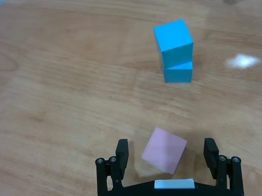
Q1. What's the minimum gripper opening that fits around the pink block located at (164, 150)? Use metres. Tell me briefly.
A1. About 0.030 metres.

